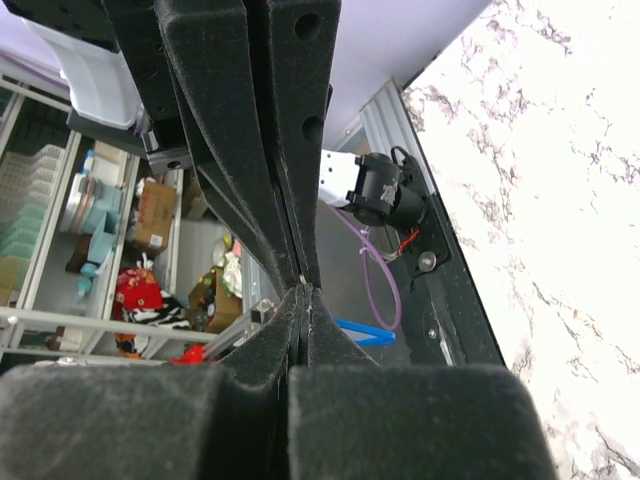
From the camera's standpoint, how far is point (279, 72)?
0.11 metres

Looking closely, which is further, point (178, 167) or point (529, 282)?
point (529, 282)

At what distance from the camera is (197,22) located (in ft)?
0.32

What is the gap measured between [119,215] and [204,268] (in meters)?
0.60

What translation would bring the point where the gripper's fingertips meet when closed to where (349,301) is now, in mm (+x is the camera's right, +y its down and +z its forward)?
(52, 83, 530)

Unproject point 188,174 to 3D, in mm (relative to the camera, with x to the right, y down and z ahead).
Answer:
(-884, -445, 2580)

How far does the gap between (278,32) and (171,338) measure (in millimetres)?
2216

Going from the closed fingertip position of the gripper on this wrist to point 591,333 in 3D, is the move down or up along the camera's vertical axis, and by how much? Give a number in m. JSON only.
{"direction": "down", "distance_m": 0.071}

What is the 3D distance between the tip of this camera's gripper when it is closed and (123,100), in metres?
0.30

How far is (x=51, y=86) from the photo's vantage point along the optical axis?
612mm

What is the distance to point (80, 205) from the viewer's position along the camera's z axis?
206.3cm

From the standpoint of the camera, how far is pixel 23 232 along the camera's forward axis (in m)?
1.89

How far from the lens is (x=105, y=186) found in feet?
7.25

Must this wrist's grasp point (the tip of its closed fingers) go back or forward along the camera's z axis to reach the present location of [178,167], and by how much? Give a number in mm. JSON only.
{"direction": "forward", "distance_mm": 28}

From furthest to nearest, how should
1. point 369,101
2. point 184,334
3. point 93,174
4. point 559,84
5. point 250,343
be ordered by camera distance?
point 93,174 > point 184,334 > point 369,101 > point 559,84 > point 250,343

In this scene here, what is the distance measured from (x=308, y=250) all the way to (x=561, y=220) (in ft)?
1.30

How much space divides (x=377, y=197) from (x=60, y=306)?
7.197 ft

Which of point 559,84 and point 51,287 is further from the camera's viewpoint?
point 51,287

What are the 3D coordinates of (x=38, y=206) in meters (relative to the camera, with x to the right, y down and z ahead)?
(-1.472, -0.185, 2.009)

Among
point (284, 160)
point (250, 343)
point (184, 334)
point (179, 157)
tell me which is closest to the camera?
point (250, 343)

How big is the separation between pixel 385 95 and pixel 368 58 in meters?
0.08

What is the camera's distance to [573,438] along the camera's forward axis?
1.235 ft

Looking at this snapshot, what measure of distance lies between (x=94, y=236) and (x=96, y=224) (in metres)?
0.07

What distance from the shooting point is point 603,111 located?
42.9 centimetres

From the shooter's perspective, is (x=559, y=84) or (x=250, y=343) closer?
(x=250, y=343)

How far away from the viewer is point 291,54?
0.368 ft

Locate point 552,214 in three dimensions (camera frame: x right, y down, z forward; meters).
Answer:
(0.263, -0.032, 0.445)
